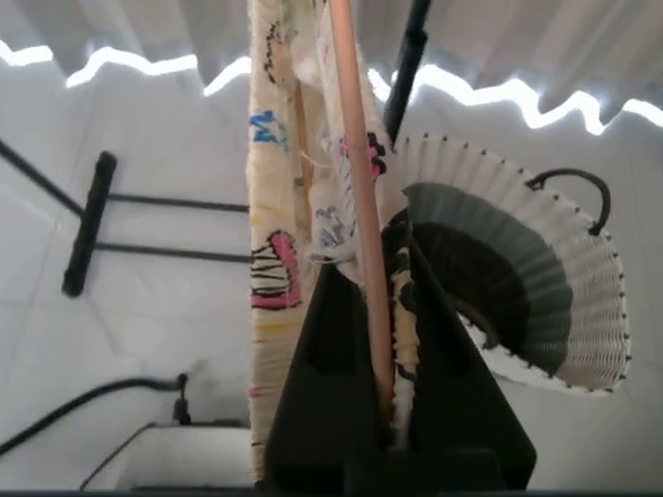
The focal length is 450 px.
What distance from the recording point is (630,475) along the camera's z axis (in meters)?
1.074

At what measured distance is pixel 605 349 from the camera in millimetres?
740

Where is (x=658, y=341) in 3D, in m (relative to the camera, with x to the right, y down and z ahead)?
(0.865, 0.246, 1.165)

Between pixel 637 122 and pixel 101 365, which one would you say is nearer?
pixel 101 365

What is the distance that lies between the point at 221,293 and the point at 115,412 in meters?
0.368

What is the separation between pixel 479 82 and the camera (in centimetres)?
127.6

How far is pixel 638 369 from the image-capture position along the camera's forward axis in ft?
3.755

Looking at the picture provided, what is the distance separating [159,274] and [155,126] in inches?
16.91

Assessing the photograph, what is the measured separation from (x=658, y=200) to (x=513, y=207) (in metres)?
0.662

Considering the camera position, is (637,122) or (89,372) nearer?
(89,372)

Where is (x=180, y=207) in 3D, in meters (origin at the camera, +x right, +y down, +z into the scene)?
(-0.404, -0.110, 1.199)

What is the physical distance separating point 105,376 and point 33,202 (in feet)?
1.672

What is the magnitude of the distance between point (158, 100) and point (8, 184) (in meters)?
0.457

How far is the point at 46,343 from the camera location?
1083 mm

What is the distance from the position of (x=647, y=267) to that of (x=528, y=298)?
47.8 centimetres

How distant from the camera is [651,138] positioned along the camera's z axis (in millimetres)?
1329

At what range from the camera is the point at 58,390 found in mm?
1049

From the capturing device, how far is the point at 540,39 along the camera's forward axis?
3.754 feet

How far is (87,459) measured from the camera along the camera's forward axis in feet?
3.317

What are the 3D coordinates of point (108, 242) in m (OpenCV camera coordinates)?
(-0.581, -0.017, 1.162)

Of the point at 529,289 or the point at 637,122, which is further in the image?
the point at 637,122
